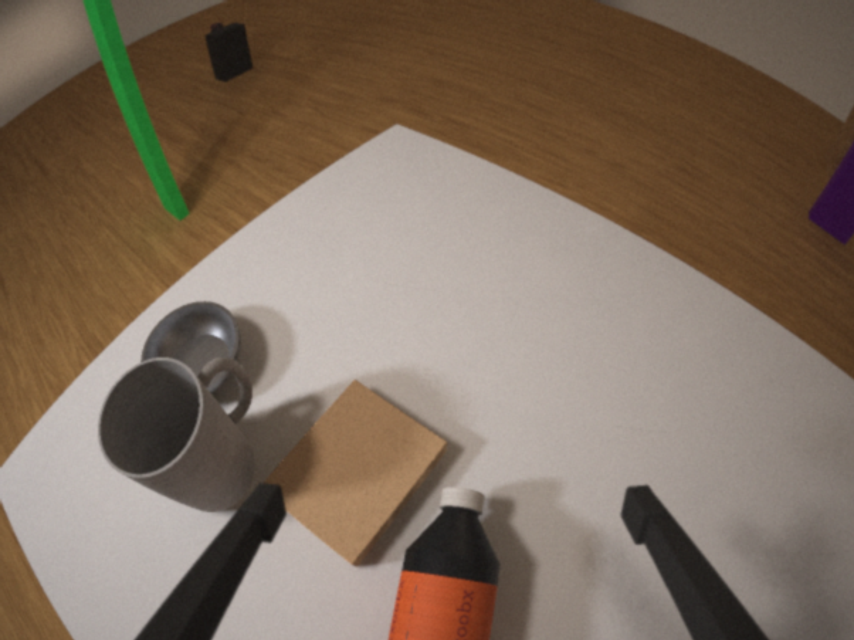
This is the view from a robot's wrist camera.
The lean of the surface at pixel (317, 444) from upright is 90°.
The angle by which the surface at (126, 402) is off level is 90°.
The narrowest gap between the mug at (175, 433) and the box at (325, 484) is 0.7 inches.
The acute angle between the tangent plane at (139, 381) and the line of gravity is 0°.
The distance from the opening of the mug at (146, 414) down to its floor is 4.2 inches.
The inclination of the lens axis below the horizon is 54°.
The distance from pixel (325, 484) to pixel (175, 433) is 5.6 inches.
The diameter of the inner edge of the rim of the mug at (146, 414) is 3.2 inches.
